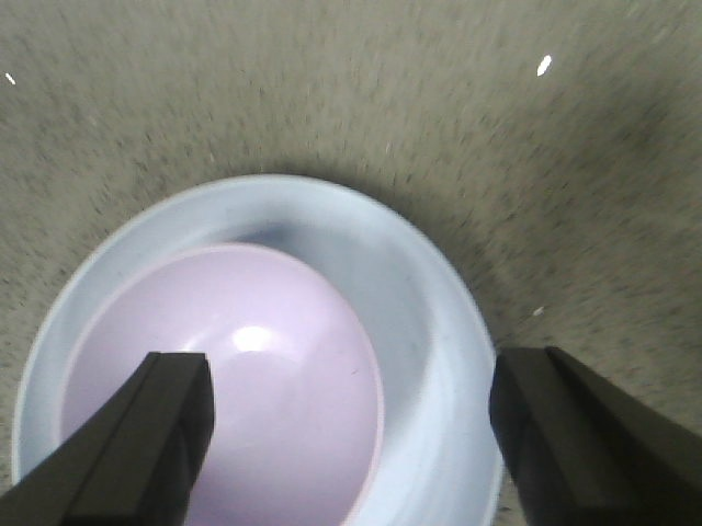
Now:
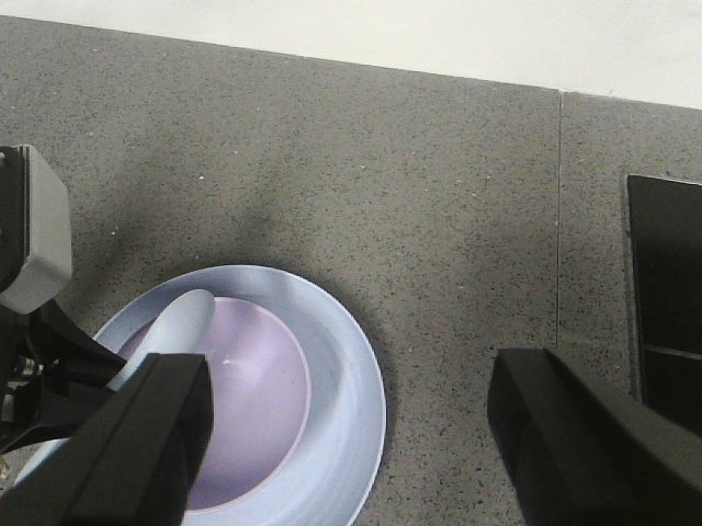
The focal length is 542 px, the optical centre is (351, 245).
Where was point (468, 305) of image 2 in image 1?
[633, 237]
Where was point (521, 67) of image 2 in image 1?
out of view
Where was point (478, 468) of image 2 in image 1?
hidden
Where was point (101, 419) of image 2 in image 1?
on the gripper
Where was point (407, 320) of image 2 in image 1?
[531, 261]
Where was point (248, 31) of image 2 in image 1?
out of view
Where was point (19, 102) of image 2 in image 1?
out of view
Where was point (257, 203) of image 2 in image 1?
[296, 70]
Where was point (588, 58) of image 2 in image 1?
out of view
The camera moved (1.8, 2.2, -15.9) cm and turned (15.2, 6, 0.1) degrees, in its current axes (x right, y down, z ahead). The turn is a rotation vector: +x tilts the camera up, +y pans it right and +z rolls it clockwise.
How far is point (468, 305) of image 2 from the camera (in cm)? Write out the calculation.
Same point in image 1: (633, 237)
Lens distortion: small
Corrected for the turn = (633, 237) rotated by (-15.2, -6, -0.1) degrees = (572, 380)
Disparity in x = 572 - 468 = 104 px
Pixels from centre = 572 - 351 = 221 px
Depth = (focal length * move right - pixels from centre * move ahead) / disparity = (542 * 1.8 - 221 * (-15.9)) / 104 = (975.6 - (-3513.9)) / 104 = 4489.5 / 104 = 43.2 cm
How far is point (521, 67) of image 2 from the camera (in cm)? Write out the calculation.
Same point in image 1: out of view, so can't triangulate
Depth by eye ~ 55.9 cm
